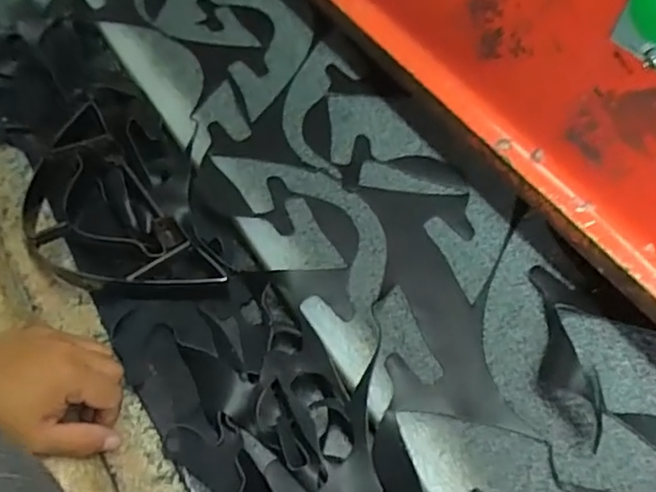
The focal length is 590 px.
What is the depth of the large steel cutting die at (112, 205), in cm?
53.5
